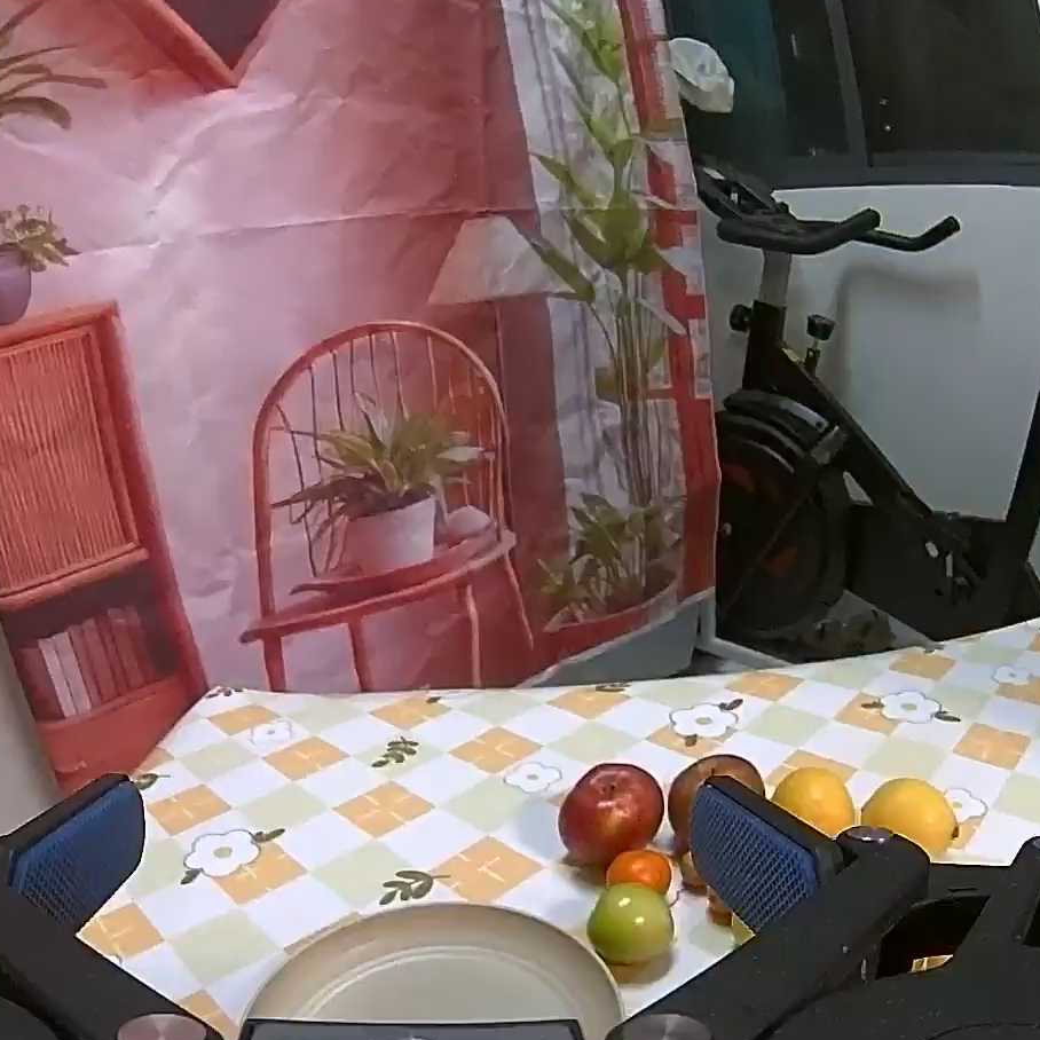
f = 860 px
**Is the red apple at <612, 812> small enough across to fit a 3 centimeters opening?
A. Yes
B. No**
B

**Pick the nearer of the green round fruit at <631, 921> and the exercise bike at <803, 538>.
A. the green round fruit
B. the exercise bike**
A

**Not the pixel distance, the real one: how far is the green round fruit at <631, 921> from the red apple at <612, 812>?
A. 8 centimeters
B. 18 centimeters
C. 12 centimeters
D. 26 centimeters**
A

